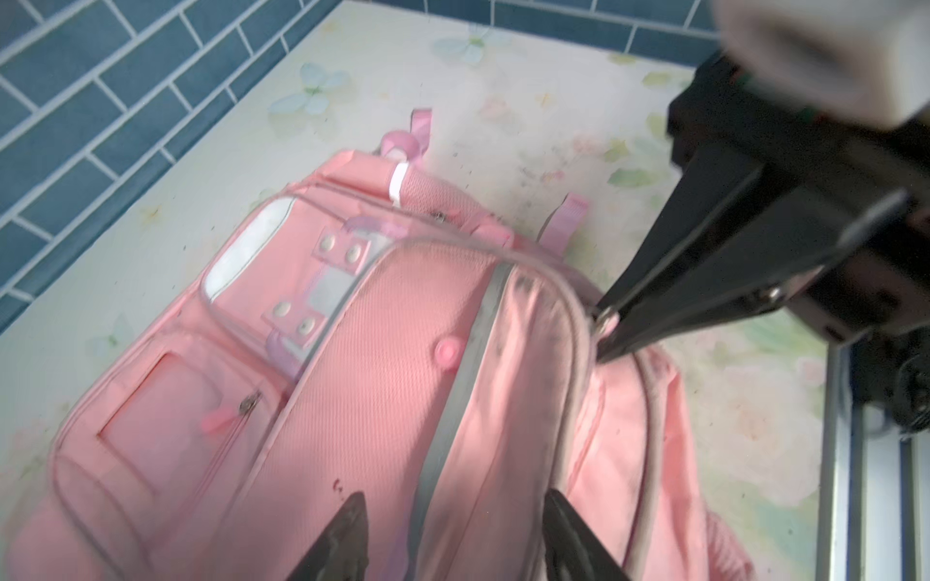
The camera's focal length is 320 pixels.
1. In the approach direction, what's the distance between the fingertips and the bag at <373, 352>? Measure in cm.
8.6
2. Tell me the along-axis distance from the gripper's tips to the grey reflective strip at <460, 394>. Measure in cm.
4.8
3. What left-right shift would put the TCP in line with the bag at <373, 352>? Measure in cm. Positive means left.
+4.1
